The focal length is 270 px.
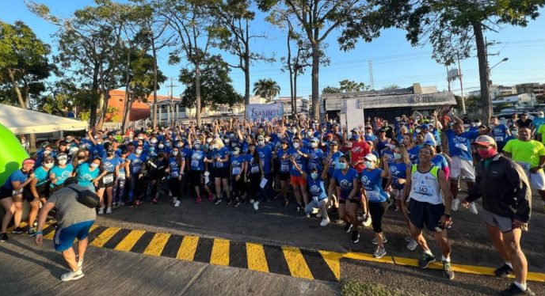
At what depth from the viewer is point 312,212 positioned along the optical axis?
6660 millimetres

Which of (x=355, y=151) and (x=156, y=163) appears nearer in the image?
(x=355, y=151)

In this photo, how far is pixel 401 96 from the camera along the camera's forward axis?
88.2 ft

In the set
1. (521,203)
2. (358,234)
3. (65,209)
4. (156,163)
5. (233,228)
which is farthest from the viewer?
(156,163)

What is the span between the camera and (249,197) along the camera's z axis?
27.3 feet

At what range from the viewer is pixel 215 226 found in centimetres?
631

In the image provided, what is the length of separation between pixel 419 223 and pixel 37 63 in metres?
30.4

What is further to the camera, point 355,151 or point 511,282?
point 355,151

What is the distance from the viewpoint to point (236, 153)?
7875 mm

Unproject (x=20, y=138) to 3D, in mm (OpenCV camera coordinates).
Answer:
(-14378, -564, 15269)

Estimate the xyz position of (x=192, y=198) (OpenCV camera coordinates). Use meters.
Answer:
(-2.62, 1.64, 8.74)

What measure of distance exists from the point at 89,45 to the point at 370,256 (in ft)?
92.9

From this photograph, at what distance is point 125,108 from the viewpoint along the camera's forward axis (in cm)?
2560

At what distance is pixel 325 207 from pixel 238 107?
130ft

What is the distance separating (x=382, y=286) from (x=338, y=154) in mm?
2926

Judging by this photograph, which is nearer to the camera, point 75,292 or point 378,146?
point 75,292

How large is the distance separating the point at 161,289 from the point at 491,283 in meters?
4.60

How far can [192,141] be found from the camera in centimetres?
961

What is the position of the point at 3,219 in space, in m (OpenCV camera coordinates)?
(-5.78, 1.54, 5.76)

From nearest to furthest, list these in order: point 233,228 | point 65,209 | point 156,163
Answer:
1. point 65,209
2. point 233,228
3. point 156,163

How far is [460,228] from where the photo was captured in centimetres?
550

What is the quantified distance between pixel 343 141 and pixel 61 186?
292 inches

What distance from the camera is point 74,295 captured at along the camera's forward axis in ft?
12.3
